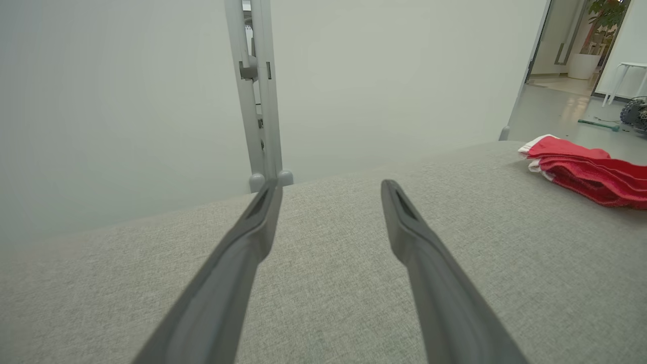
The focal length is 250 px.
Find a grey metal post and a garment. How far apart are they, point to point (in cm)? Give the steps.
Grey metal post: at (258, 100), depth ≈ 55.3 cm
Garment: at (592, 175), depth ≈ 28.9 cm
Gap in the image plane ≈ 50.3 cm
Depth gap = 55.3 - 28.9 = 26.4 cm
Distance = √(gap in the image plane² + depth gap²) = √(50.3² + 26.4²) = 56.8 cm
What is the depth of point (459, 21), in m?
0.652
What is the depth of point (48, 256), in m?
0.221
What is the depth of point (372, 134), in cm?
70.0
